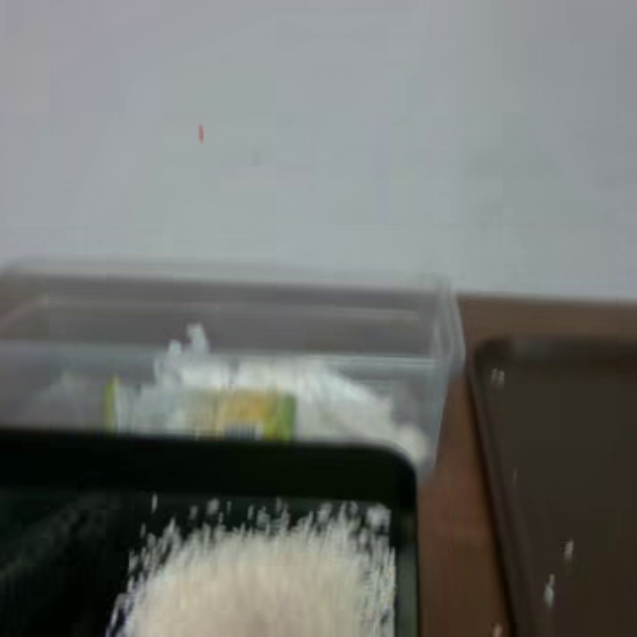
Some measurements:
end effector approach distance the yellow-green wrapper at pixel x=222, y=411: 21.6 cm.
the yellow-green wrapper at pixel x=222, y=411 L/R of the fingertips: Left.
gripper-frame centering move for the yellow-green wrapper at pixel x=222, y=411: 10.3 cm left / 13.0 cm down.
